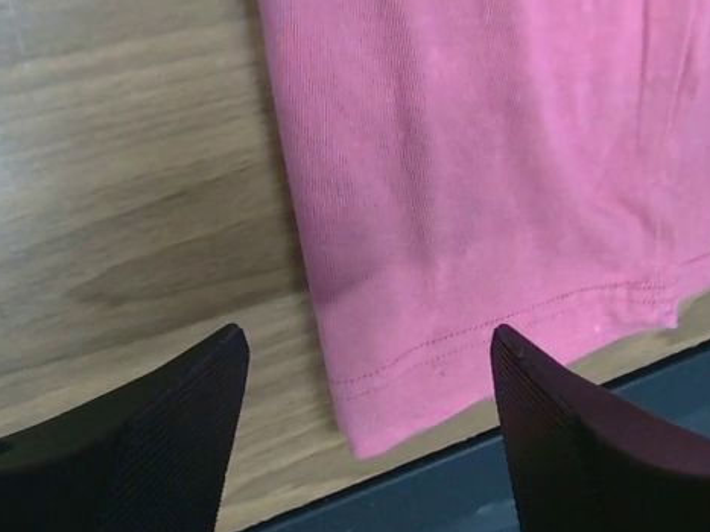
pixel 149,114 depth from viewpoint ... 14 centimeters.
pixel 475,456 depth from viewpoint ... 24 centimeters.
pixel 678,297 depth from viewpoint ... 23 centimeters.
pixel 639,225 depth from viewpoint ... 21 centimeters.
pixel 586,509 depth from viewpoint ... 7 centimeters.
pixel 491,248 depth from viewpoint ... 19 centimeters.
